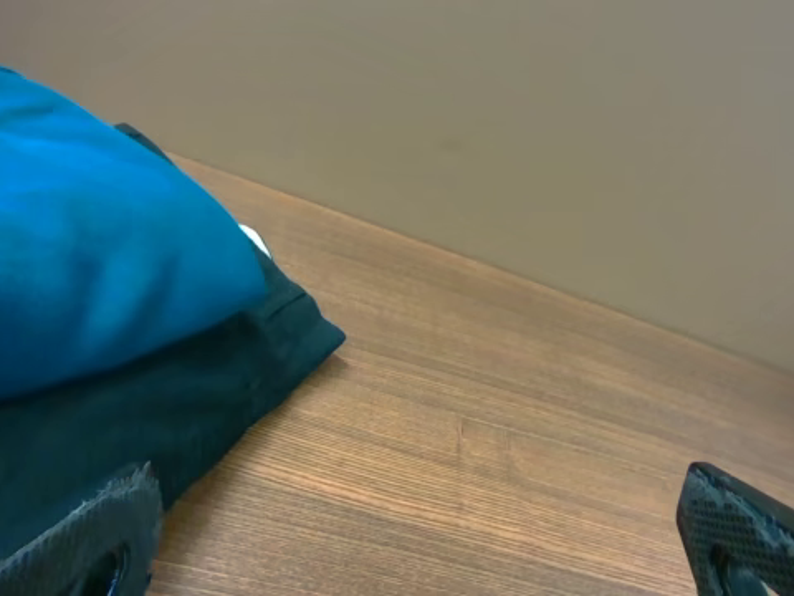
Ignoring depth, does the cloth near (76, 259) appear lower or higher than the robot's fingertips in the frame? higher
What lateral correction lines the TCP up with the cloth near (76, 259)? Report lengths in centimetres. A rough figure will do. left: 13 centimetres
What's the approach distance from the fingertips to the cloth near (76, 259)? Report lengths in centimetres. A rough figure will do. about 12 centimetres
